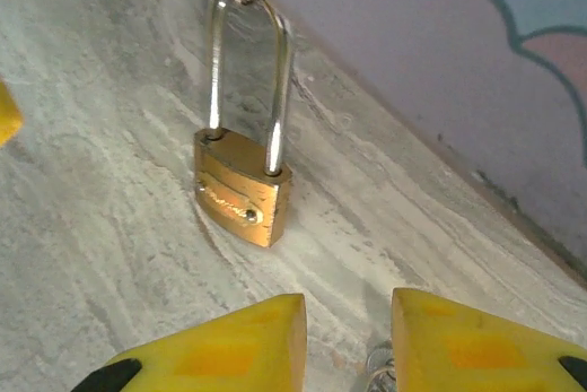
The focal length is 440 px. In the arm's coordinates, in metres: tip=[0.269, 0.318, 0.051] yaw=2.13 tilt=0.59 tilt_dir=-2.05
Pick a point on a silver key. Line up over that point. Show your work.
Silver key: pixel (378, 389)
Where the gripper would land: (387, 276)
Gap right in the image: about -0.004 m
Gap up in the image: about -0.033 m
Image right, in the arm's axes = (cos(yaw), sin(yaw)) = (cos(2.13), sin(2.13)) = (-0.531, 0.848)
Image up, in the arm's axes = (-sin(yaw), cos(yaw)) = (-0.848, -0.531)
Move = gap right * image right + gap up * image up = -0.004 * (-0.531, 0.848) + (-0.033) * (-0.848, -0.531) = (0.030, 0.014) m
New position = tip + move = (0.269, 0.318) + (0.030, 0.014) = (0.299, 0.332) m
Length of the move = sqrt(0.030^2 + 0.014^2) = 0.033 m
Already lined up (within 0.02 m)? 0.033 >= 0.02, so no
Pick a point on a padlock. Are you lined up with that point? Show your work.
Padlock: pixel (241, 185)
Where the gripper would land: (387, 276)
Gap right in the image: about -0.034 m
Gap up in the image: about 0.027 m
Image right, in the arm's axes = (cos(yaw), sin(yaw)) = (cos(2.13), sin(2.13)) = (-0.531, 0.848)
Image up, in the arm's axes = (-sin(yaw), cos(yaw)) = (-0.848, -0.531)
Move = gap right * image right + gap up * image up = -0.034 * (-0.531, 0.848) + 0.027 * (-0.848, -0.531) = (-0.005, -0.043) m
New position = tip + move = (0.269, 0.318) + (-0.005, -0.043) = (0.264, 0.275) m
Length of the move = sqrt((-0.005)^2 + (-0.043)^2) = 0.043 m
Lined up (within 0.02 m)? 0.043 >= 0.02, so no
